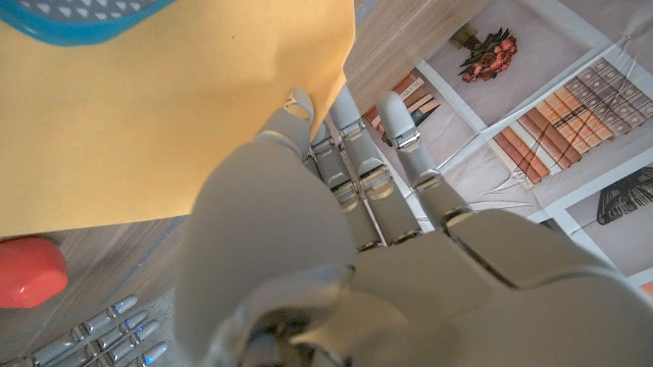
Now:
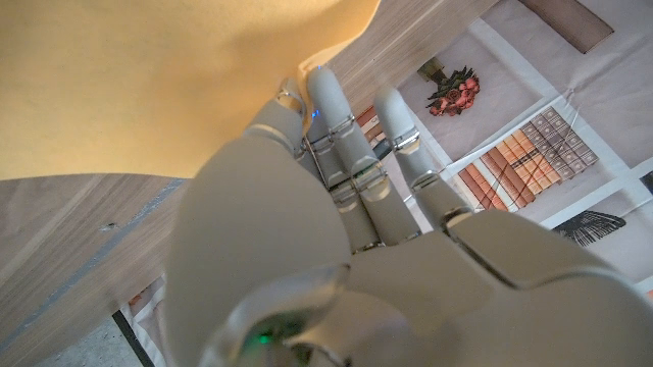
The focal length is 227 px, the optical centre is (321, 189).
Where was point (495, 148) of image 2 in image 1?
[534, 108]
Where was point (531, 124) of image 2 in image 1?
[577, 80]
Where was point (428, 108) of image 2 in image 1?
[460, 75]
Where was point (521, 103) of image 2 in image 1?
[566, 58]
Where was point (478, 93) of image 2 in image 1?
[515, 53]
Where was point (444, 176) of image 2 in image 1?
[478, 142]
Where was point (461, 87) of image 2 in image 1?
[496, 49]
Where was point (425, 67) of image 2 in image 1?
[458, 35]
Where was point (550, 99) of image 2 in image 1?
[601, 50]
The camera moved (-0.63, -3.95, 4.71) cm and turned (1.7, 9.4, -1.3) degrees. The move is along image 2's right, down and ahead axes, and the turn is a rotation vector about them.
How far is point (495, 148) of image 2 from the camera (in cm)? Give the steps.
Match in image 1: (534, 108)
Lens distortion: small, but non-square pixels can throw off triangulation
Depth ≈ 39.4 cm
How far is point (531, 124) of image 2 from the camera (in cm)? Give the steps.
Match in image 1: (577, 80)
Lens distortion: small, but non-square pixels can throw off triangulation
Depth ≈ 38.2 cm
